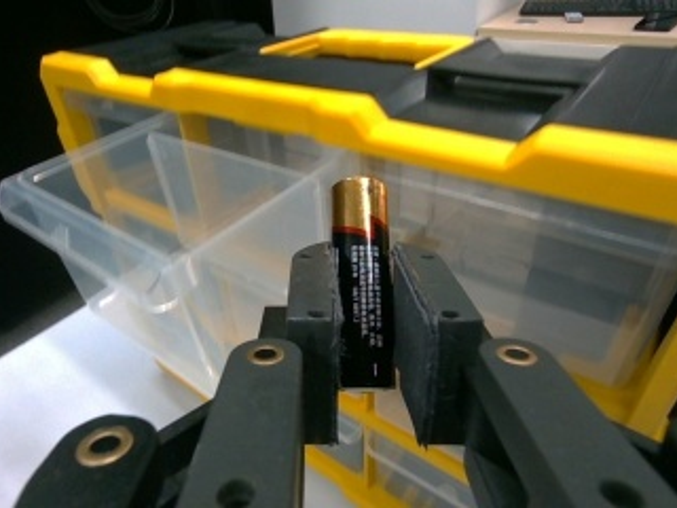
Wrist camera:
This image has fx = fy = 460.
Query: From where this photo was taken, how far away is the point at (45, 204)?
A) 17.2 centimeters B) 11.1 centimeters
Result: A
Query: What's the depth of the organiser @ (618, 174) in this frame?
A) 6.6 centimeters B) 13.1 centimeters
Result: B
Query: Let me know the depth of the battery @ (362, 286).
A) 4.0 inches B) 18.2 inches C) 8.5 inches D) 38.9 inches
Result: A
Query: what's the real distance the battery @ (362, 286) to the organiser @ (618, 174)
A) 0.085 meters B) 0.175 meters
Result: A
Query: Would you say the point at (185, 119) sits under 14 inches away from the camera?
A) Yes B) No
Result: A
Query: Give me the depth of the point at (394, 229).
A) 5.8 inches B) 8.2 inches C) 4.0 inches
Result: B
